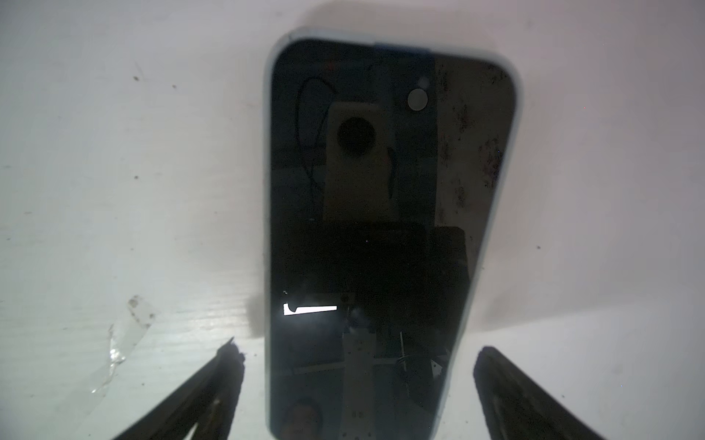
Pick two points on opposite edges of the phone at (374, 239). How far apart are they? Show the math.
Actual size ≈ 7.7 cm
Opposite edges: (269, 237), (482, 243)
Size in the image = √((482 - 269)² + (243 - 237)²) = 213 px
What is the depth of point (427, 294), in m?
0.095
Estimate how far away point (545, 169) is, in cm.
8.5
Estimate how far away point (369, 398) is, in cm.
10.5
